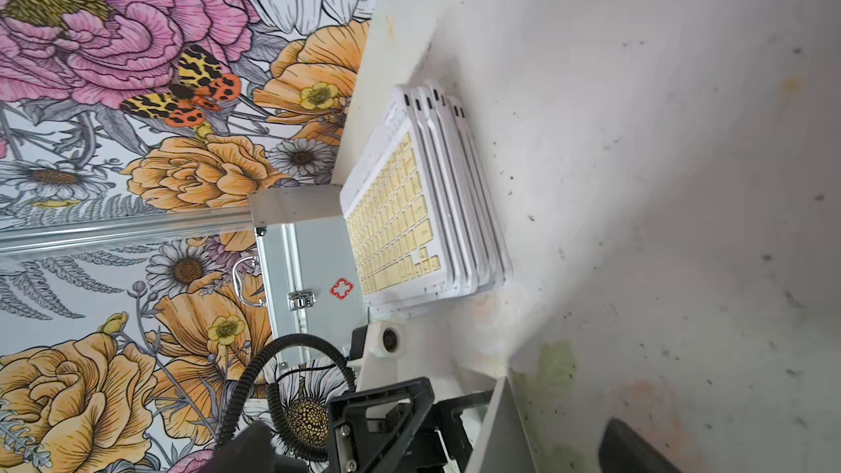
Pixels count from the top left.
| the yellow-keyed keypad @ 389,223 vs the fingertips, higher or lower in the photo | higher |
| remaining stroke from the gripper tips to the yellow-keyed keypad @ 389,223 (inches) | 9 |
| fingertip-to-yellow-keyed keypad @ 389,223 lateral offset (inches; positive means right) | -2 |
